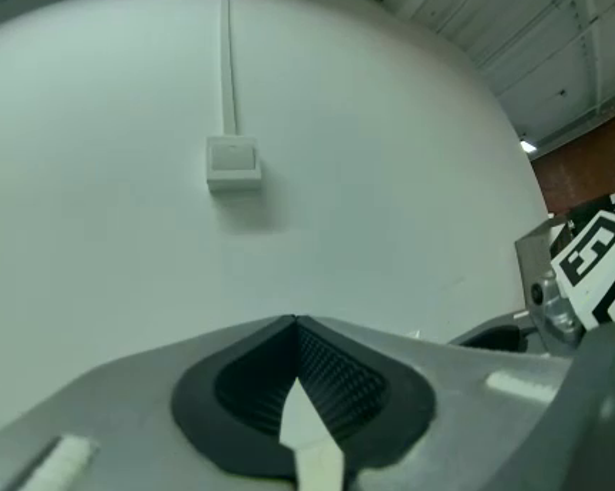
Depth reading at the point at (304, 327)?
103 mm
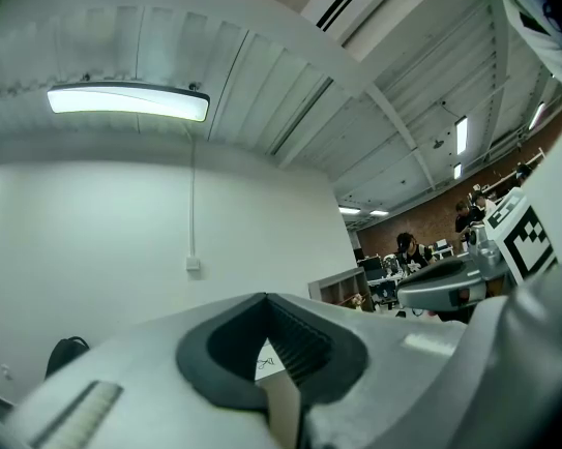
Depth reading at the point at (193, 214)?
1080 mm
